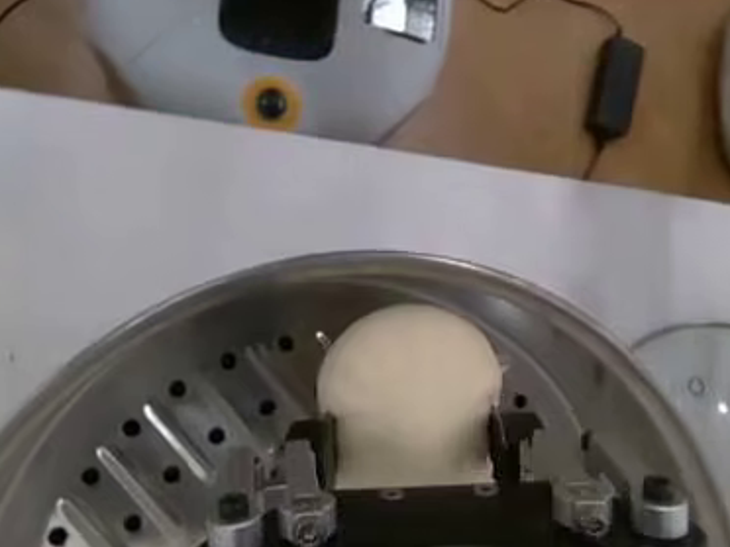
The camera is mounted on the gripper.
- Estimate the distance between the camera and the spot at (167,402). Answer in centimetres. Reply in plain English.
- 25.9 centimeters from the camera.
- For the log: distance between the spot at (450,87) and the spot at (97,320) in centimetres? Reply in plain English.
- That's roughly 102.1 centimeters.
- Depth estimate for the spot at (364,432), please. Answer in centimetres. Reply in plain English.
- Approximately 21.4 centimeters.
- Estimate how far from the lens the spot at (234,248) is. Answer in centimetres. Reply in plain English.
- 41.7 centimeters or so.
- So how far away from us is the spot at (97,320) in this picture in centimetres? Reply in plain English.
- I'd estimate 39.3 centimeters.
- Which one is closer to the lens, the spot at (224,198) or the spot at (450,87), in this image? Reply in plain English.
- The spot at (224,198), by the look of it.
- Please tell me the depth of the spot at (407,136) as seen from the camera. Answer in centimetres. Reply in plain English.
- Maybe 124.4 centimeters.
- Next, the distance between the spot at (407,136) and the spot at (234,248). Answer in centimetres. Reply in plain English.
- The distance is about 87.9 centimeters.
